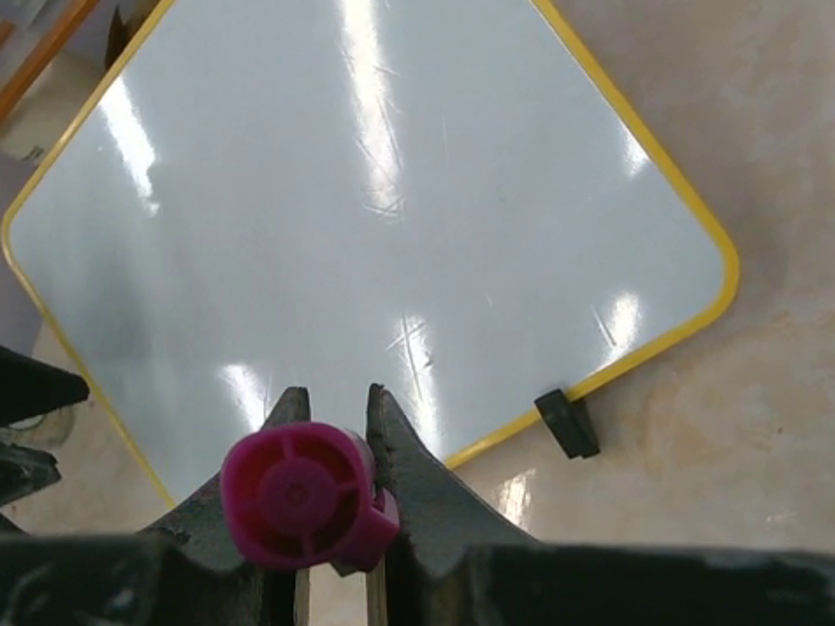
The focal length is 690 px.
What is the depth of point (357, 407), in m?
0.358
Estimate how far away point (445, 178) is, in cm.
32.2
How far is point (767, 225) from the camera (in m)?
0.298
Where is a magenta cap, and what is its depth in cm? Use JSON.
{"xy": [301, 505], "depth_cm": 7.1}
